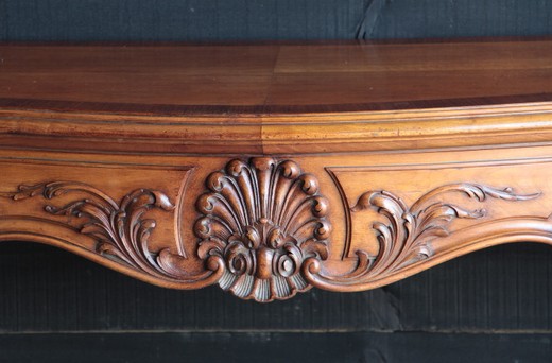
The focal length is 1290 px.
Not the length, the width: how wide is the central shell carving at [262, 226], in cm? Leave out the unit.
12.5
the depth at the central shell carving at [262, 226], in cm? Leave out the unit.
112.9
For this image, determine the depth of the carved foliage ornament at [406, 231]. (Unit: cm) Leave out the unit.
113.6
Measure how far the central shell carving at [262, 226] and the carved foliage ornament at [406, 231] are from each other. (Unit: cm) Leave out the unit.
12.7
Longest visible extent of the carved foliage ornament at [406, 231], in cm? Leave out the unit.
21.6
